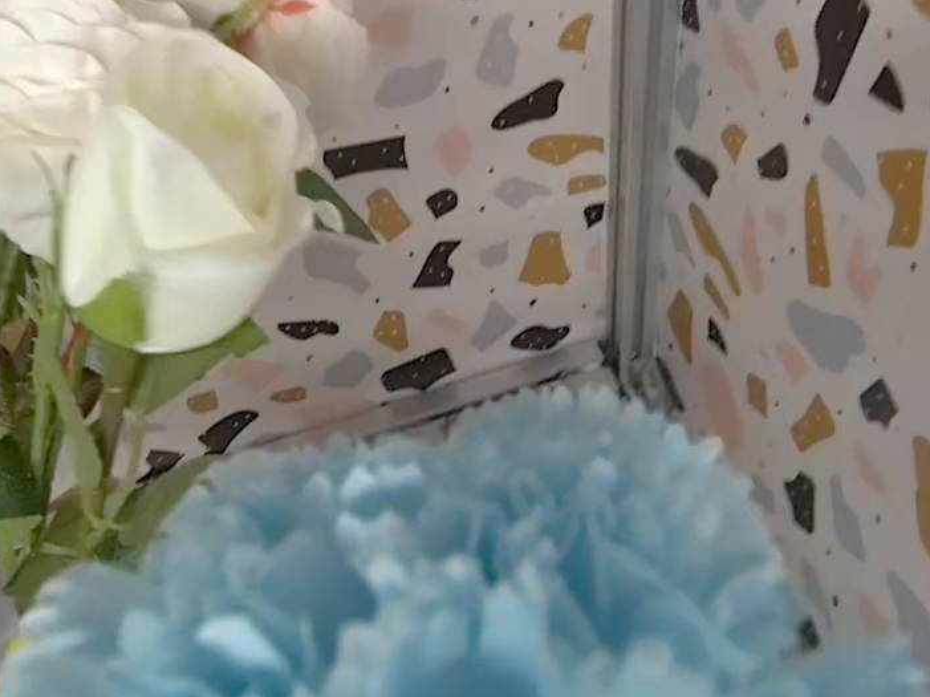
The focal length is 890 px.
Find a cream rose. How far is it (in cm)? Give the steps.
Pixel: (189, 210)
Edges: (123, 280), (264, 71)
Apparent size = √((264 − 123)² + (280 − 71)²) = 252 px
Real size ≈ 4.5 cm
Distance from the camera = focal length × real size ÷ apparent size = 890 × 4.5 ÷ 252 = 15.9 cm
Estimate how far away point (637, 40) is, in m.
0.54
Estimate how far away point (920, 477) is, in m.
0.43
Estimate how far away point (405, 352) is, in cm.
67.9
